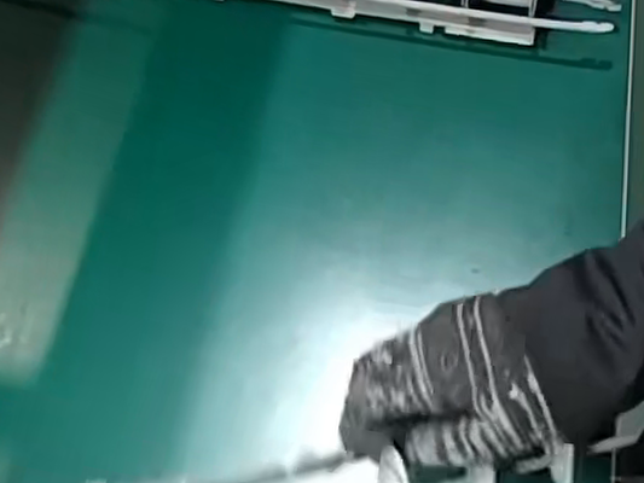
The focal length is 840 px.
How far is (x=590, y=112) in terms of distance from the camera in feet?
1.840

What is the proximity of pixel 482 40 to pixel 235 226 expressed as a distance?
21.8cm

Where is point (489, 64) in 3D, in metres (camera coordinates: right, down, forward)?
(0.121, -0.127, 0.591)

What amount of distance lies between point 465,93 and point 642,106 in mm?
964

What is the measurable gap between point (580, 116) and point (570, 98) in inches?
0.62

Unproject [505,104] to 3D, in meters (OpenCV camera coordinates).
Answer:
(0.131, -0.098, 0.586)

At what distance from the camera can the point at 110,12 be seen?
2.173 ft

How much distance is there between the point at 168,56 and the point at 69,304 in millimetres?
196

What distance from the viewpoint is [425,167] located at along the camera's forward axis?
1.924 ft

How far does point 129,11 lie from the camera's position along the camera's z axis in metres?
0.661

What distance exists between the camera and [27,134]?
25.10 inches

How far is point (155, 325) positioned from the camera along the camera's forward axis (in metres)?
0.579

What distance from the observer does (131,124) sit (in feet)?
2.077

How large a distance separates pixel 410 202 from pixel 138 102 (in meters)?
0.214

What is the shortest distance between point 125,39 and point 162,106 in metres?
0.064

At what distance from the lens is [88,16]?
663 mm

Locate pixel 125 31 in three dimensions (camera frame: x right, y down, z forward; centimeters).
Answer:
(-14.5, -15.7, 65.4)

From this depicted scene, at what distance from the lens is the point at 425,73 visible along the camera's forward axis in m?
0.602
